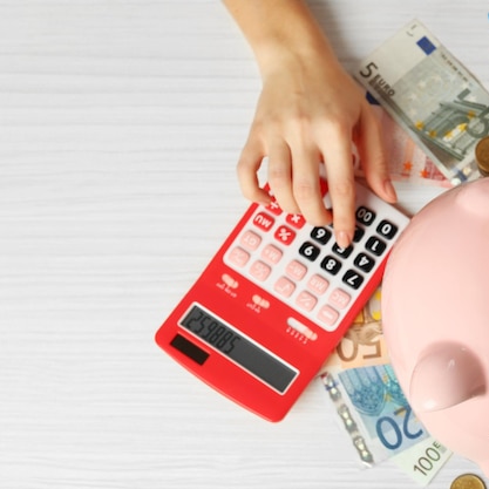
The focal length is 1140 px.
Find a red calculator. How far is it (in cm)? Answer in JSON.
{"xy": [278, 301], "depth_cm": 77.5}
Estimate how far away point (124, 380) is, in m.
0.787
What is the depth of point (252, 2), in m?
0.808
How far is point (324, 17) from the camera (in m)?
0.822
